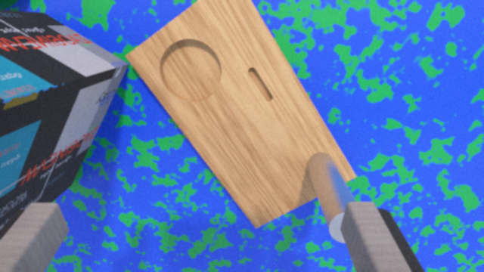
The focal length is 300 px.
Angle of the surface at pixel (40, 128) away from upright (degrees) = 0 degrees
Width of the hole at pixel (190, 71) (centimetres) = 3 centimeters
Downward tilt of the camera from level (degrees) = 70 degrees
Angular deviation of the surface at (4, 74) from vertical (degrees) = 0 degrees
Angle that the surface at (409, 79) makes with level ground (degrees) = 0 degrees
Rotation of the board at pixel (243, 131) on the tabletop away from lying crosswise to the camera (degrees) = 56 degrees
